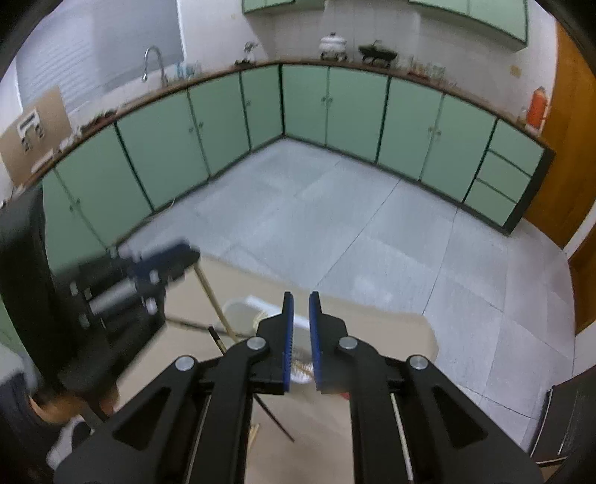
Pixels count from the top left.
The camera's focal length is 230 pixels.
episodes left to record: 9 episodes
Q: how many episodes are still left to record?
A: There are 9 episodes left to record.
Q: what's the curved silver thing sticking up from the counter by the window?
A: It's a kitchen faucet.
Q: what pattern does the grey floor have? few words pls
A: large tiles with thin seams
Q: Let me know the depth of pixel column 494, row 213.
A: 1152 mm
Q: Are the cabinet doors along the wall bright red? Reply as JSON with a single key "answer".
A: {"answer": "no"}
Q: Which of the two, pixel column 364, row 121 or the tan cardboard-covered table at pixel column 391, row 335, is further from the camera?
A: Pixel column 364, row 121
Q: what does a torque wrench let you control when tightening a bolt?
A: It lets you control how much torque is applied to the bolt.
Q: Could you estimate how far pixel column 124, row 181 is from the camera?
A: 1030 mm
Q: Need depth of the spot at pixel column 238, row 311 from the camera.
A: 305 mm
